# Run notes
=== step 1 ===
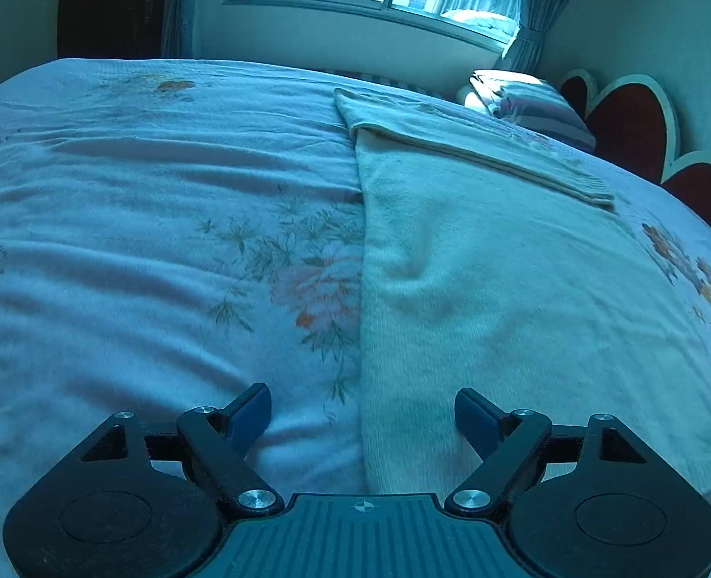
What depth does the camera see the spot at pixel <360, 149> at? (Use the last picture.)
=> 0.354 m
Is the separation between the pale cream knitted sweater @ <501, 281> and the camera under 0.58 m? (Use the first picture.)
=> Yes
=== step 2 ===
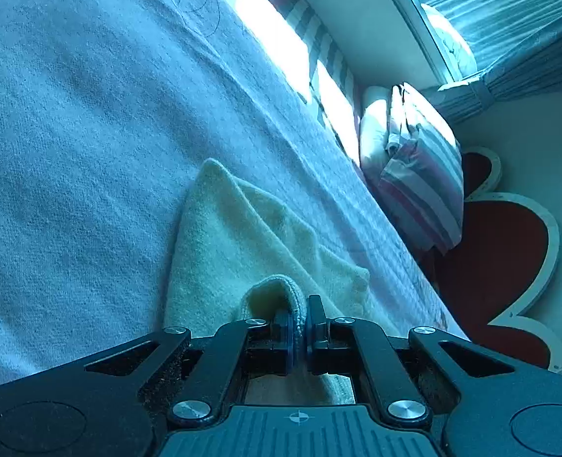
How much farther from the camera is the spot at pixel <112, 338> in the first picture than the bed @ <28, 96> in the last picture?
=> 0.042 m
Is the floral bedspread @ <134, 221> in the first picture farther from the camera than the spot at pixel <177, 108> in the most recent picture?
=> Yes
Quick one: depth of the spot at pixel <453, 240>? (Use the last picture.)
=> 1.304 m
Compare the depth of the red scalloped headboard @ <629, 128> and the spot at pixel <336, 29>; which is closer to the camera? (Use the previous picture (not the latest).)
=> The red scalloped headboard @ <629, 128>
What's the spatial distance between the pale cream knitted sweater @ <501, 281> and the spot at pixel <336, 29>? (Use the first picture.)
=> 1.940 m
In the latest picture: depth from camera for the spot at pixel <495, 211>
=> 1.464 m
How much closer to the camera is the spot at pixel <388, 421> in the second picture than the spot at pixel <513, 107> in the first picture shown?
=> 1.230 m
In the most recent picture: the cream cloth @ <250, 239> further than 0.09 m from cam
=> Yes
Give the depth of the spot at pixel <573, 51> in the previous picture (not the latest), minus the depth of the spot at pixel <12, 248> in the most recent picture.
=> 1.417 m
